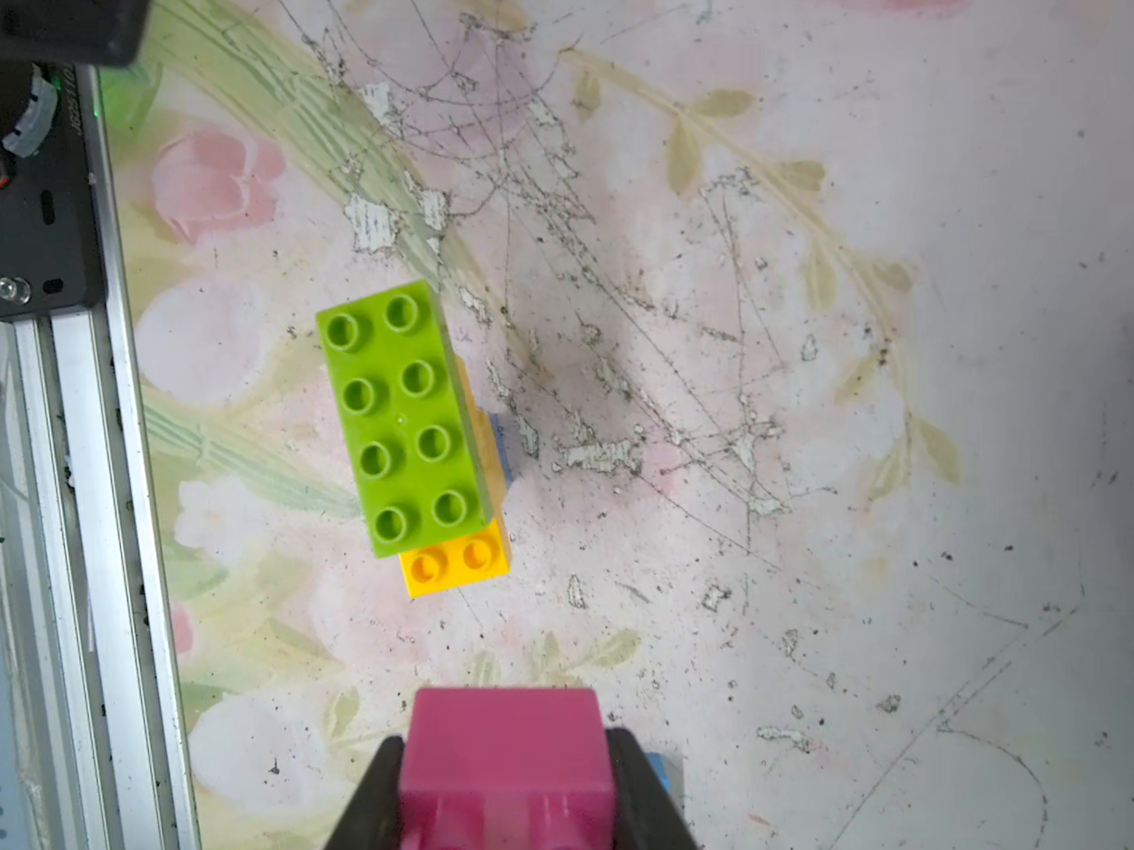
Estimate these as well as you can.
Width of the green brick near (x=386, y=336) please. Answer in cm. 3.3
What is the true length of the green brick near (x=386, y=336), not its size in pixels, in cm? 6.3
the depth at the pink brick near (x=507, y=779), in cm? 7.9
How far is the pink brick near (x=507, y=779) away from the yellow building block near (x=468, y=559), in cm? 8.7
